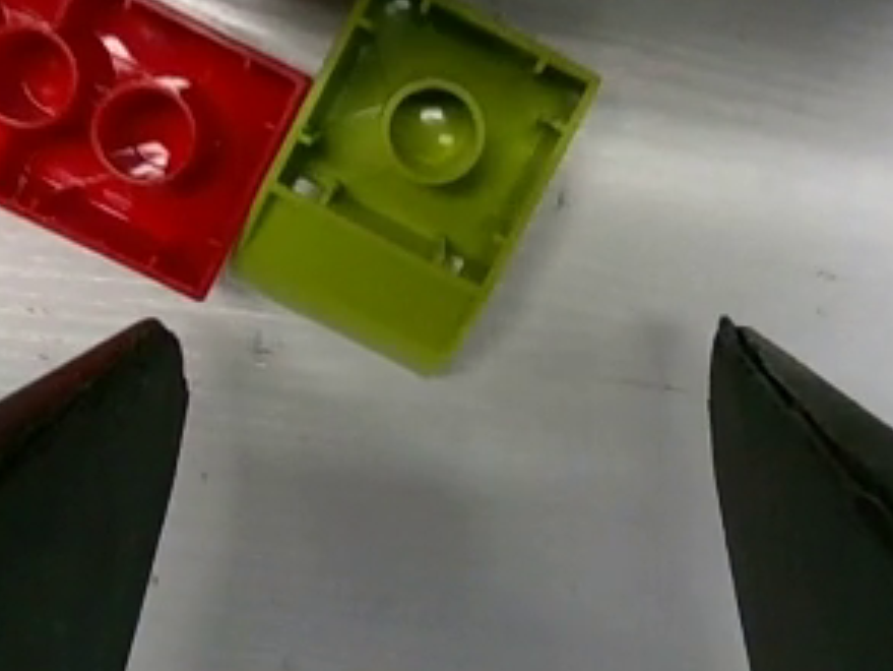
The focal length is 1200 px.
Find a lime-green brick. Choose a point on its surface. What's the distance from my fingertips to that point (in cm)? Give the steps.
Where the fingertips would meet: pixel (444, 355), depth ~ 14.9 cm
Lime-green brick: pixel (437, 126), depth ~ 15.2 cm
Ahead = object depth - fingertip depth = 15.2 - 14.9 = 0.3 cm
Right of the fingertips ~ -0.1 cm
Down from the fingertips ~ -2.9 cm
Total distance = sqrt(ahead**2 + right**2 + down**2) = sqrt(0.3**2 + (-0.1)**2 + (-2.9)**2) = 2.9 cm
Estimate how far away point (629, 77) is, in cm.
17.2
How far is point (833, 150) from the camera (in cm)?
17.5
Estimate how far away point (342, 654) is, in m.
0.179
